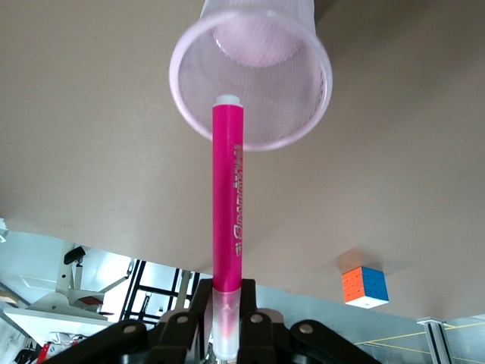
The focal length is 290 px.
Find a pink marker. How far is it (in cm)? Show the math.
Location: (228, 111)
Endpoints: (213, 227), (242, 227)
Span in pixels = 242 - 213 = 29 px
Actual span ~ 1.4 cm
Distance = focal length * actual span / span in pixels = 290 * 1.4 / 29 = 14.0 cm
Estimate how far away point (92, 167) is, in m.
0.375
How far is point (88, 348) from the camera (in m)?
0.098
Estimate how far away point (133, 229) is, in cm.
51.0
